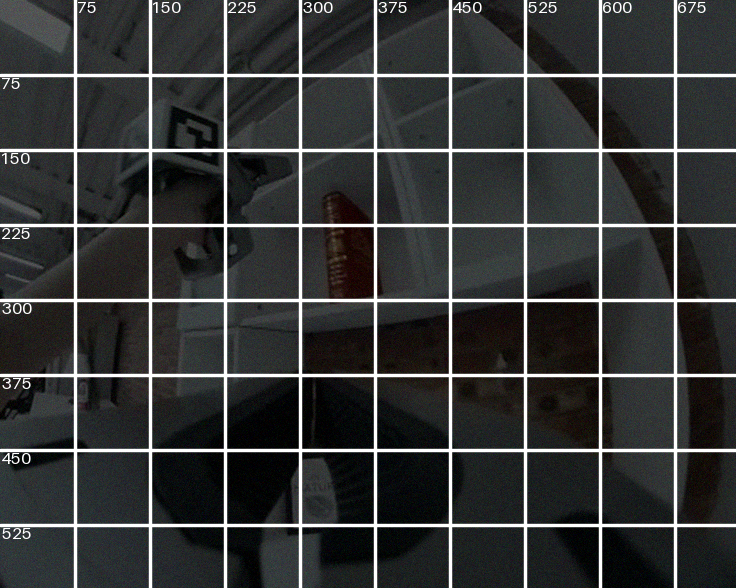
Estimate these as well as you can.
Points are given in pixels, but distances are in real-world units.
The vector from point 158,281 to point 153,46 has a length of 1656 mm.
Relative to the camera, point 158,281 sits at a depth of 1484 mm.
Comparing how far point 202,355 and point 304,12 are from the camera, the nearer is point 202,355.
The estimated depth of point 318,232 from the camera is 758 mm.
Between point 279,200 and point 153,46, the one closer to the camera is point 279,200.
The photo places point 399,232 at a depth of 647 mm.
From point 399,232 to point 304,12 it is 1258 mm.
